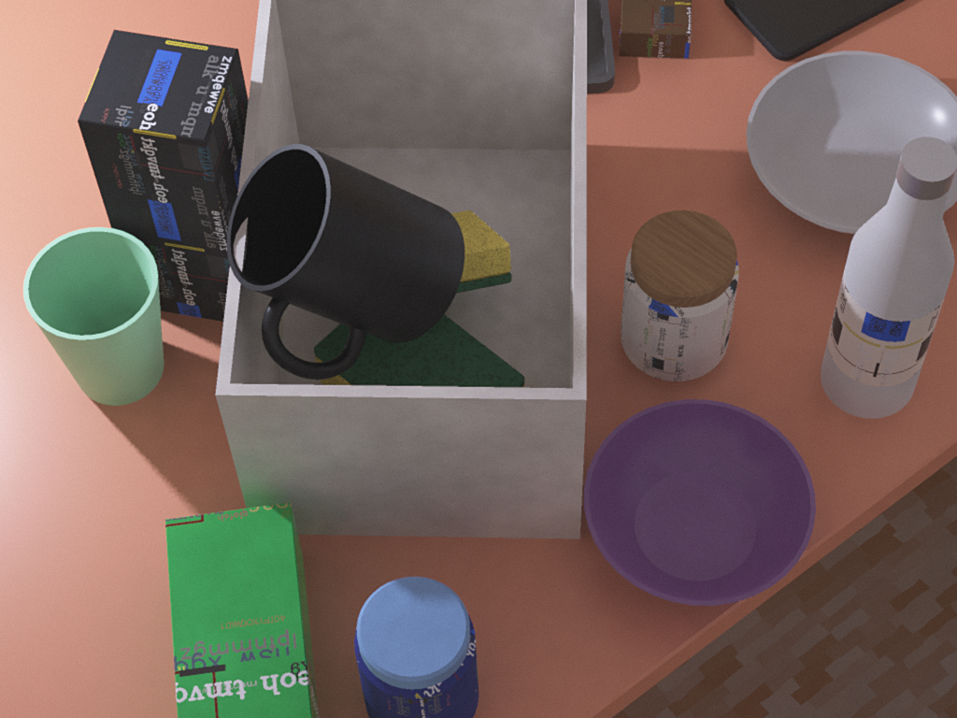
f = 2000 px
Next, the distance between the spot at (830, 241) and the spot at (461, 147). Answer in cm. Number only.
26

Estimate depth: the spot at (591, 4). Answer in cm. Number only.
143

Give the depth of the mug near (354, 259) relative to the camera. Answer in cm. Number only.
109

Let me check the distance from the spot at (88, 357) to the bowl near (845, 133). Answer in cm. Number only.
53

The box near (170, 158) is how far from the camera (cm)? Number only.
115

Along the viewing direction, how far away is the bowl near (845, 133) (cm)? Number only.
137

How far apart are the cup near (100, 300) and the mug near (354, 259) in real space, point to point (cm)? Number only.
25

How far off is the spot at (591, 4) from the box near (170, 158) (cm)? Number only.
40

